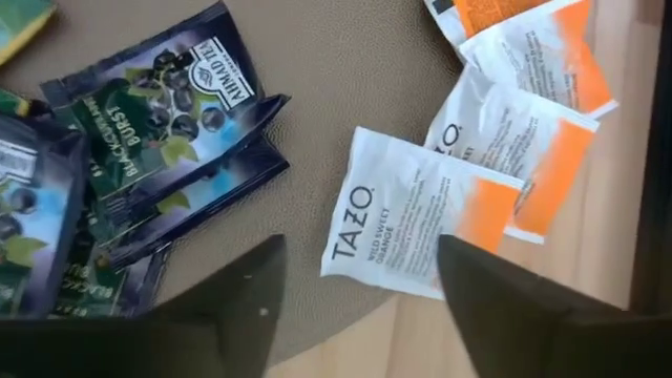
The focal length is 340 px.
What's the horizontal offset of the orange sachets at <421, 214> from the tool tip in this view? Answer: Best guess: 2.7 centimetres right.
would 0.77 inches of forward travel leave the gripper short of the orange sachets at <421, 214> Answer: yes
